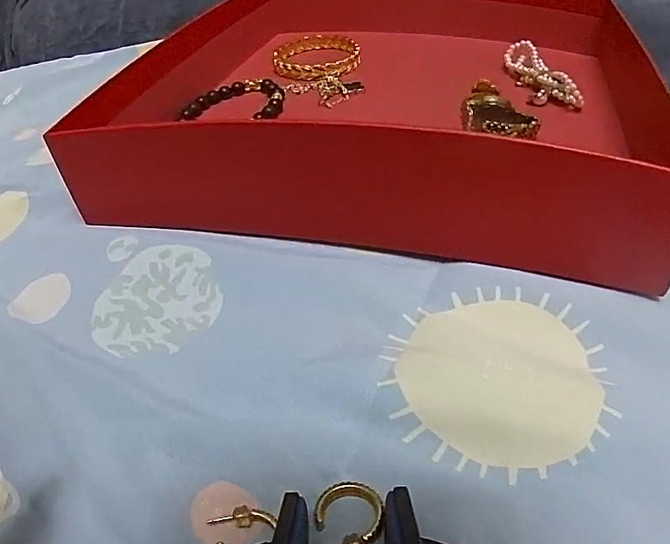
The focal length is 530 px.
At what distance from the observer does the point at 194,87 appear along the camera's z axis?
28.9 centimetres

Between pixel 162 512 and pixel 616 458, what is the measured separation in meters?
0.124

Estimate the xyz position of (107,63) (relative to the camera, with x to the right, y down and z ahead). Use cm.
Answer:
(-18.5, -17.9, 38.4)

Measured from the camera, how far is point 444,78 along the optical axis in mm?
289

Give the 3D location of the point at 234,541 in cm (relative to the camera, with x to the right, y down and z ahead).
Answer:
(-2.6, 6.6, 11.6)

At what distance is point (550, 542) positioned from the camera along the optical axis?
108 mm

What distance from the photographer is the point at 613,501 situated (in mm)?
113

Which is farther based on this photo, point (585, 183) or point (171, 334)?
point (171, 334)

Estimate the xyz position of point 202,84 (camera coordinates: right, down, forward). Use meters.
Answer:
(-0.078, -0.115, 0.296)

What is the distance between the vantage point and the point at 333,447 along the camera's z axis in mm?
133

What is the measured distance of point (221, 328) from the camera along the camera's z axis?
0.167m

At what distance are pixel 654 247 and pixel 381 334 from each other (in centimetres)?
9.2

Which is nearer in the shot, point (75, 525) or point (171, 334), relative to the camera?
point (75, 525)

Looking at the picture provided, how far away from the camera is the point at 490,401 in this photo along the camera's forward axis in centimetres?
13.8

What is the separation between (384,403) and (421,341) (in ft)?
0.081

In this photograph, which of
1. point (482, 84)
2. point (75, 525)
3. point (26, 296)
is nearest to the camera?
point (75, 525)

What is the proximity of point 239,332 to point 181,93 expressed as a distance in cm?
17.4

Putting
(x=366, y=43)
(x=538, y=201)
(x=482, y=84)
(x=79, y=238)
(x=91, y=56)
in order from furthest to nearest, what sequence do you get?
(x=91, y=56), (x=366, y=43), (x=482, y=84), (x=79, y=238), (x=538, y=201)

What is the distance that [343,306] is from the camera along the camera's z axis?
0.554 ft

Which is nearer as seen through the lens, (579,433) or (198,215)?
(579,433)

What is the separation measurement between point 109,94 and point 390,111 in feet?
0.454

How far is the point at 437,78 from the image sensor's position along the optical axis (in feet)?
0.957

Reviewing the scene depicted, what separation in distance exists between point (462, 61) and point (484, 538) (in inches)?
11.15
